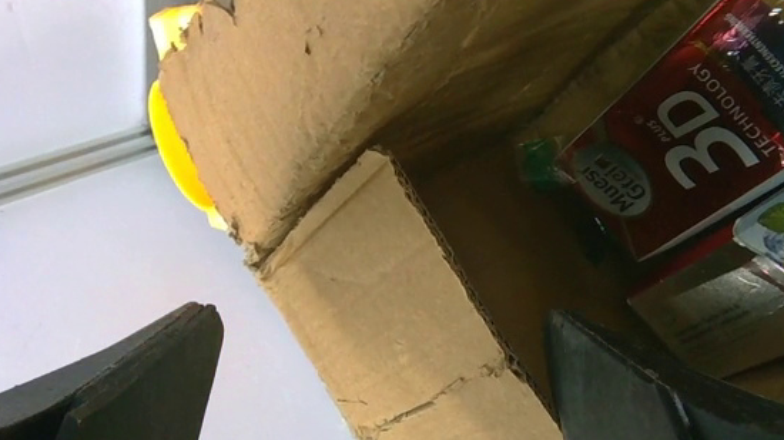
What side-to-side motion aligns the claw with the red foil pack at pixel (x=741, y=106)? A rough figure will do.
Right by 0.12 m.
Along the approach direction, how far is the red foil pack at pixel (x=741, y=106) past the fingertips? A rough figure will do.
0.07 m.
